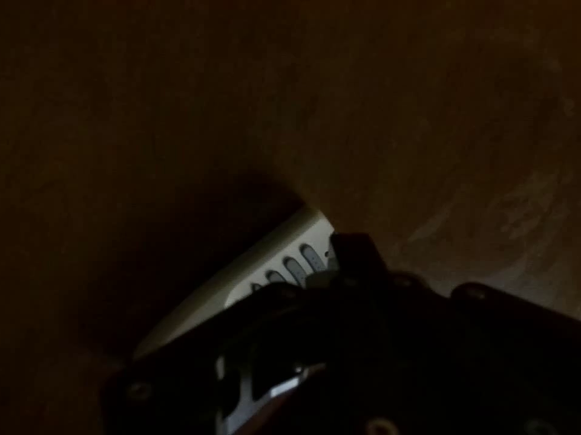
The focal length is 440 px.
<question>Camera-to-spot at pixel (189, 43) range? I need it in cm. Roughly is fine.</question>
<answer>Looks like 22cm.</answer>
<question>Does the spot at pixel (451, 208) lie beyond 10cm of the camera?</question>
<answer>yep</answer>
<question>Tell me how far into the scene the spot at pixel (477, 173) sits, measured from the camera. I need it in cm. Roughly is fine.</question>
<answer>I'd say 29cm.</answer>
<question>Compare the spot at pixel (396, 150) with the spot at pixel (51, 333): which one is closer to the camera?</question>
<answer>The closer one is the spot at pixel (51, 333).</answer>
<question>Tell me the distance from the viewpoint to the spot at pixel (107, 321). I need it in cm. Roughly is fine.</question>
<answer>It's 24cm away.</answer>
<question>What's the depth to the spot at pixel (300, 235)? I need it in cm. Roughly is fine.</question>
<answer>24cm from the camera.</answer>
